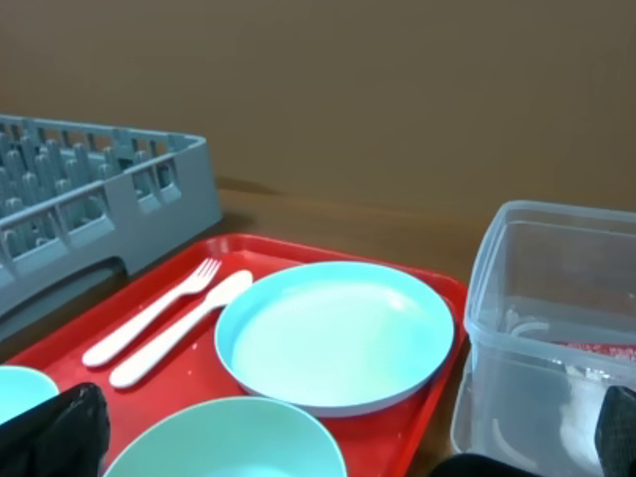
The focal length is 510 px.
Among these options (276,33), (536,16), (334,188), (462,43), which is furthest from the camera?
(334,188)

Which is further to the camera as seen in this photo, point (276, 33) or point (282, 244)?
point (276, 33)

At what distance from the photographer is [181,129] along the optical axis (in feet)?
2.424

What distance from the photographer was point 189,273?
0.527m

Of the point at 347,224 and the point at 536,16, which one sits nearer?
the point at 536,16

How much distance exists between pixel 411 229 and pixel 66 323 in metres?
0.364

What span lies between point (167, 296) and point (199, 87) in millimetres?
343

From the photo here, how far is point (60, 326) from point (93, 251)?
2.91 inches

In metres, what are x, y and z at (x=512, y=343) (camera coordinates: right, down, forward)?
(0.096, 0.052, 0.246)

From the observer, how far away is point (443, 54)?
1.767 feet

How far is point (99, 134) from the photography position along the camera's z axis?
27.34 inches

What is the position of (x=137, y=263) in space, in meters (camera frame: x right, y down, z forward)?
(-0.185, 0.026, 0.542)

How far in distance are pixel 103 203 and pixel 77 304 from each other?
96 mm

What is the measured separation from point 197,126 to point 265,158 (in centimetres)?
11.1

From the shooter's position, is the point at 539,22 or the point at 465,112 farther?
the point at 465,112

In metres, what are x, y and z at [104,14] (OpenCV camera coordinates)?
(-0.292, -0.308, 0.709)

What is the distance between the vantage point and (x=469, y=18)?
511 mm

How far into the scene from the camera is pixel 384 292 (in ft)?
1.513

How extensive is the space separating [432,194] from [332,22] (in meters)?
0.232

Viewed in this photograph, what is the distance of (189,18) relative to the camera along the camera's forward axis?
0.654 m

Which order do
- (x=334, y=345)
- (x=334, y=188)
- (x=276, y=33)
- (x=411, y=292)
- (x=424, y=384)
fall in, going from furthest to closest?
(x=334, y=188), (x=276, y=33), (x=411, y=292), (x=334, y=345), (x=424, y=384)

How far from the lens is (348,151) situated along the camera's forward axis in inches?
25.17

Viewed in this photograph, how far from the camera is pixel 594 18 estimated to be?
0.462 meters
